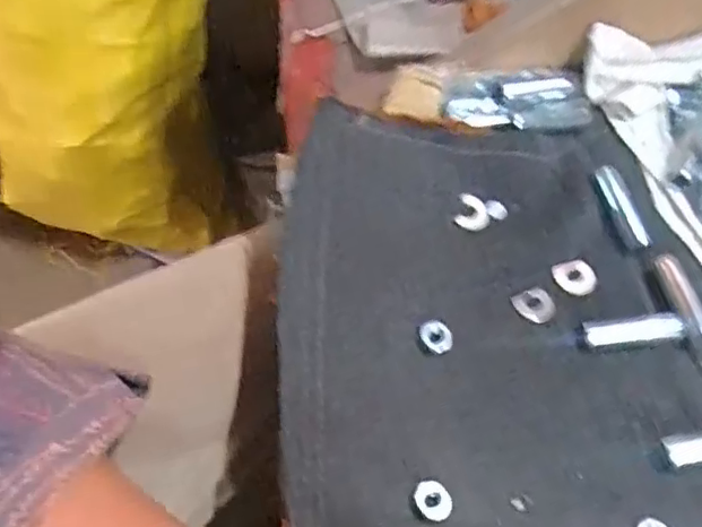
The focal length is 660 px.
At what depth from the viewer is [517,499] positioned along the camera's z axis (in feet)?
0.89

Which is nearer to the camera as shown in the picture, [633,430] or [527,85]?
[633,430]

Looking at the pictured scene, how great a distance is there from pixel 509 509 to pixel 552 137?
0.20m

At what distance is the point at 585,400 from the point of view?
29.5cm

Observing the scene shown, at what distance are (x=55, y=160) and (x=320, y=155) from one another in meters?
0.49

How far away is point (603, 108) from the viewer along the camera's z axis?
364 mm

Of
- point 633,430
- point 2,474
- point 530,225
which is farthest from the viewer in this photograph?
point 530,225

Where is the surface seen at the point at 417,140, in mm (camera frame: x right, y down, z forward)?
(35, -65, 352)

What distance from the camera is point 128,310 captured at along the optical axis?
37.7 cm

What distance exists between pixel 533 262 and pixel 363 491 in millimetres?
138

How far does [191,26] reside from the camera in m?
0.75

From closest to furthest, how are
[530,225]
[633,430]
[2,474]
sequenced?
[2,474] < [633,430] < [530,225]

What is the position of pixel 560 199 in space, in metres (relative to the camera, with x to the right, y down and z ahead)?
(0.108, -0.033, 0.340)

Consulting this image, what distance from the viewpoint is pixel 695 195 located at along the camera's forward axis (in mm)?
334

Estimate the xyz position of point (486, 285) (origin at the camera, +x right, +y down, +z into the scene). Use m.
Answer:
(0.066, 0.011, 0.320)

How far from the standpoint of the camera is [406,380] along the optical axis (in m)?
0.29

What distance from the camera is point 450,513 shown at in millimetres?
266

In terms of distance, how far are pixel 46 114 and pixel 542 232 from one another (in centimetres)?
55.5

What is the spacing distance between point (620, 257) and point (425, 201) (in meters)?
0.10

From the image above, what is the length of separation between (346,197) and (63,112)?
18.95 inches

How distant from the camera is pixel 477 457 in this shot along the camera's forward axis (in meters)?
0.28

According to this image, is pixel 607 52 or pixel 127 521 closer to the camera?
pixel 127 521

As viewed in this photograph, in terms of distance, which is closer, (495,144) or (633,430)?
(633,430)
